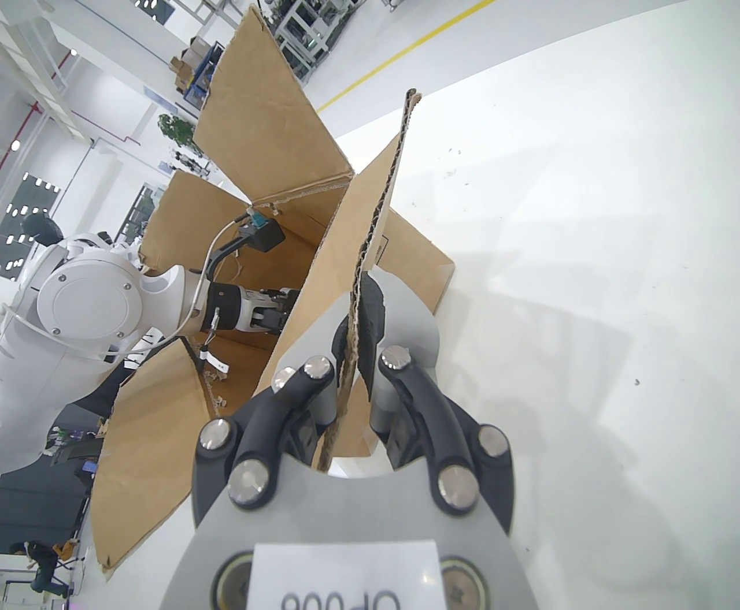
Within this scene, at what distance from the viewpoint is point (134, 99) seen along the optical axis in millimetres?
5141

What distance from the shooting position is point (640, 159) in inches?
8.20

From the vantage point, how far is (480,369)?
0.25m

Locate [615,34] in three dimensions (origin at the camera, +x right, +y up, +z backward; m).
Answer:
(0.277, 0.282, -0.253)

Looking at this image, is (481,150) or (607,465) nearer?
(607,465)

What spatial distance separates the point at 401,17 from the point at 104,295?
3.51 meters

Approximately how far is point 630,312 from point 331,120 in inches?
123.86

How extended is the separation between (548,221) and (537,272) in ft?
0.17

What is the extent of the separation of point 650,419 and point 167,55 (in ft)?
23.13

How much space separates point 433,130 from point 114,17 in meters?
6.88

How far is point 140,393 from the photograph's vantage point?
0.30m

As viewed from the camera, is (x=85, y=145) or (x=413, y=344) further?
(x=85, y=145)

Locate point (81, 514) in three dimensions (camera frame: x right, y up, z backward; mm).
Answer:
(-3881, -3063, -3467)

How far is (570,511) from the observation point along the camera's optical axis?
0.17 m

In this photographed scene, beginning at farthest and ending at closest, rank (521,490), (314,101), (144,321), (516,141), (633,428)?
1. (314,101)
2. (516,141)
3. (144,321)
4. (521,490)
5. (633,428)

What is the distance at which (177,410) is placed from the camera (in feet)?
0.80

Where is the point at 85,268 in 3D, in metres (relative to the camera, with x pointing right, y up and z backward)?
(-0.231, 0.024, -0.224)

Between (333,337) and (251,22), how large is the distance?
22.0 cm

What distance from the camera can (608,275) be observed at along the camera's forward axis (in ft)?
0.66

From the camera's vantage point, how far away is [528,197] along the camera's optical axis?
274 millimetres

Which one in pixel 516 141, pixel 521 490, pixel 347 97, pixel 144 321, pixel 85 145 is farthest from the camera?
pixel 85 145

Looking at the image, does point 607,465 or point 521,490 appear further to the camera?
point 521,490

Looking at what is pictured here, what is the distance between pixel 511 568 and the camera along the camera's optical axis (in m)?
0.04
